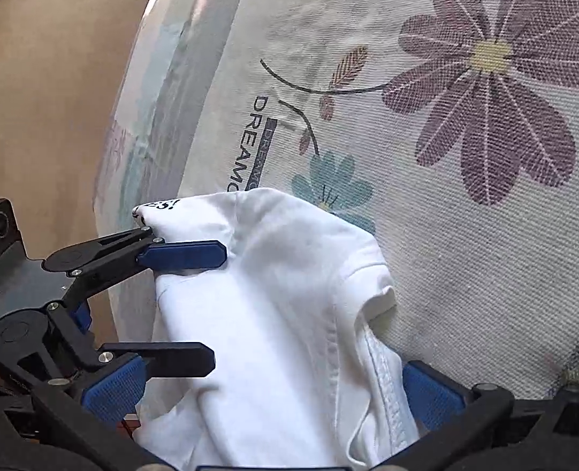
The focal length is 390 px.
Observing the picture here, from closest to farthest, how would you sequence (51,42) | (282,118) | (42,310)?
(42,310) → (282,118) → (51,42)

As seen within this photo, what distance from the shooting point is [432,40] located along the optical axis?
0.148 m

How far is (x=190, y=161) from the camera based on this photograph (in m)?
0.366

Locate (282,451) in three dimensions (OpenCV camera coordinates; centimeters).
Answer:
(-0.2, 8.5, 14.2)

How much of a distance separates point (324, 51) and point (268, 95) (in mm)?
59

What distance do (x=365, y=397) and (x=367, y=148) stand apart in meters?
0.107

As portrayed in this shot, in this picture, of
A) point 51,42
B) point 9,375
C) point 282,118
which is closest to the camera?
point 9,375

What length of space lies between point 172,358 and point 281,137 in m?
0.144

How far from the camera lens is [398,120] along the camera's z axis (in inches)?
6.39

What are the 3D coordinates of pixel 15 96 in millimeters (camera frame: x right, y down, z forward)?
(-1132, -611, 1317)

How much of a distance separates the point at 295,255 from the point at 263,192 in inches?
2.18

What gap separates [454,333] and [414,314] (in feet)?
0.062

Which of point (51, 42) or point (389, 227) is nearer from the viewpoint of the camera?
point (389, 227)

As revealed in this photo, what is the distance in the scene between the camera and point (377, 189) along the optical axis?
0.169 meters

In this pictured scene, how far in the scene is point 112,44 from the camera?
1444mm

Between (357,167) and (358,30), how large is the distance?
78mm

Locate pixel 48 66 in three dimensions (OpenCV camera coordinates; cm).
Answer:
(-98.8, -73.3, 134.7)

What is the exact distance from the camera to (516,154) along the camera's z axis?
11.5 centimetres

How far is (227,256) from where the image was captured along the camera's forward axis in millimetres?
254

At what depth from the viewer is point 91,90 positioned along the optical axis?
1.476m

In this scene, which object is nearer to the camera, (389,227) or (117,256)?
(389,227)

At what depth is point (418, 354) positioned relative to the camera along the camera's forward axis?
131 millimetres
